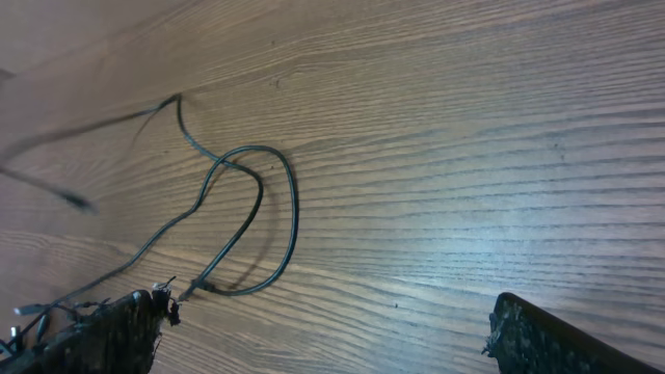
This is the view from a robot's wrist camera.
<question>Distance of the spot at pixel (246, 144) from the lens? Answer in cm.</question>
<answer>About 37.4 centimeters</answer>
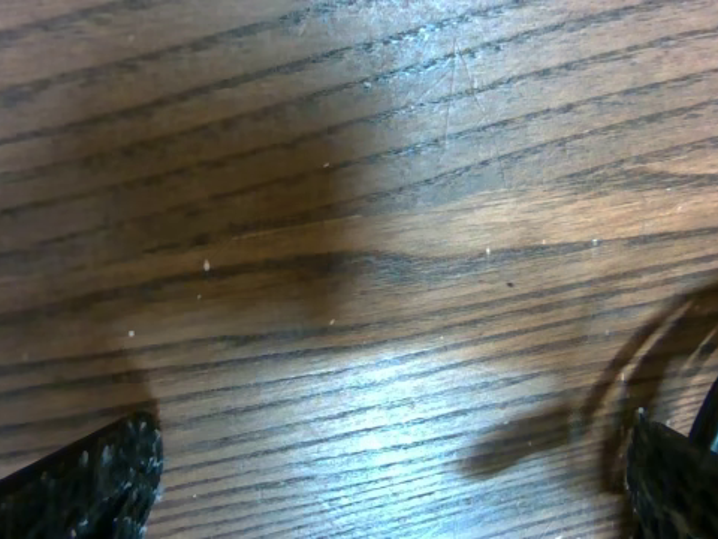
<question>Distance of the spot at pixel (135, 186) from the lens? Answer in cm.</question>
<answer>About 8.8 centimeters</answer>
